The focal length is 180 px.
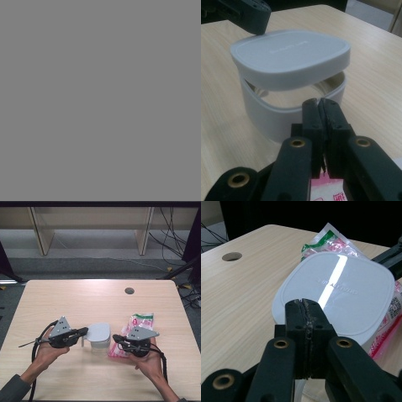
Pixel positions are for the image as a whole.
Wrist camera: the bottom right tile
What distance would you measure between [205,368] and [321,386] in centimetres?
13.9

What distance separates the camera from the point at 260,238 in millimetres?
529

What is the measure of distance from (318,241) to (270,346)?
0.303 metres

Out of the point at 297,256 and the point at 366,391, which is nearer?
the point at 366,391

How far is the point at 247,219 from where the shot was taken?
1314 mm

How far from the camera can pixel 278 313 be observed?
0.125m

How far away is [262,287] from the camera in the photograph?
0.339 metres

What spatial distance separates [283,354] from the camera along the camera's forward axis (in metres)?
0.064

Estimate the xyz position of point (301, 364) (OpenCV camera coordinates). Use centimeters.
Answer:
(0.0, 2.8, 8.1)

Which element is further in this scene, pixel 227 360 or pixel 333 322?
pixel 227 360

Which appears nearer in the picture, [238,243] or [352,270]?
[352,270]

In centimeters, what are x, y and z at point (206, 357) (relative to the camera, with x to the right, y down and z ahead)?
(-12.2, 7.1, 22.2)

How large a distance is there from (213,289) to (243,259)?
4.93 inches

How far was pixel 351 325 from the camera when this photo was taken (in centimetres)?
10.7

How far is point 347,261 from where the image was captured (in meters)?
0.151

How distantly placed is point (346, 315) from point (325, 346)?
0.039 metres

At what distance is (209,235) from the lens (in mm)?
1663
